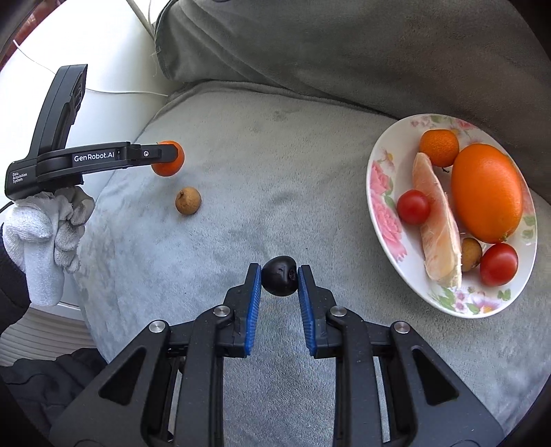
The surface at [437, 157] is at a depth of 5 in.
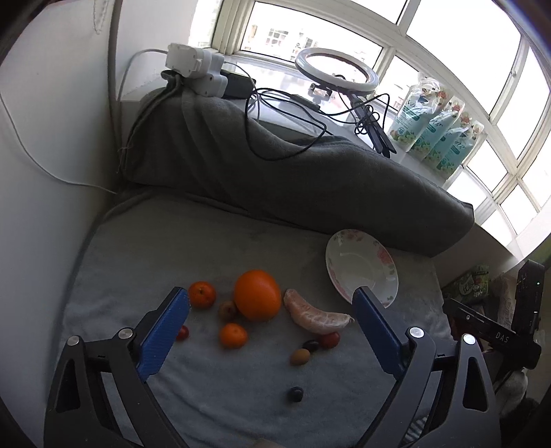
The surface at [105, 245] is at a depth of 11 in.
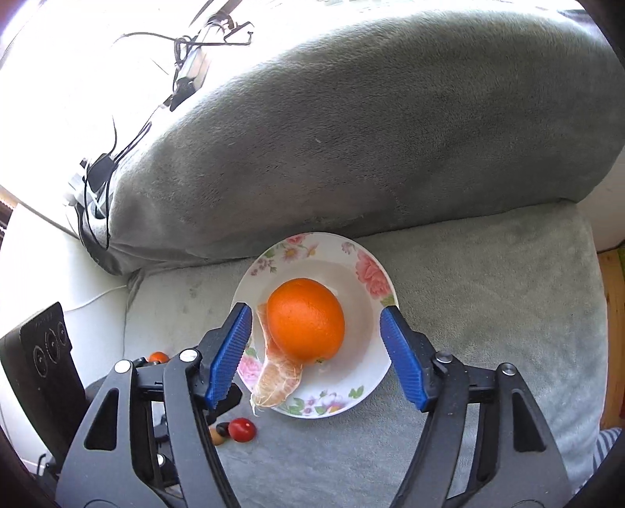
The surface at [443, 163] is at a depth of 5 in.
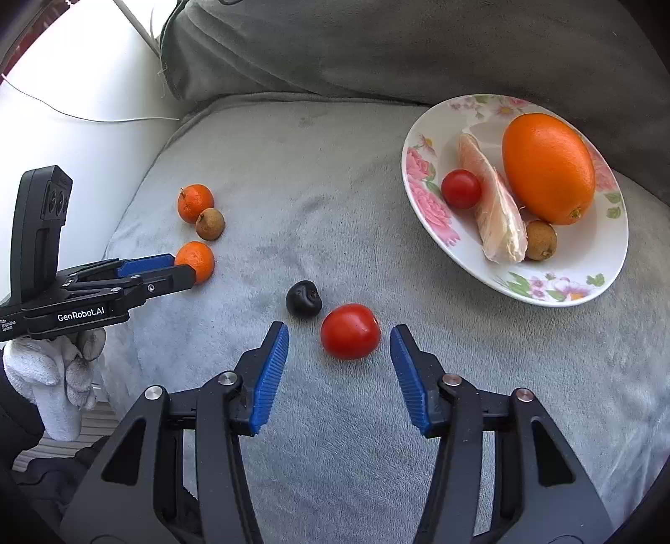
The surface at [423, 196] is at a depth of 6 in.
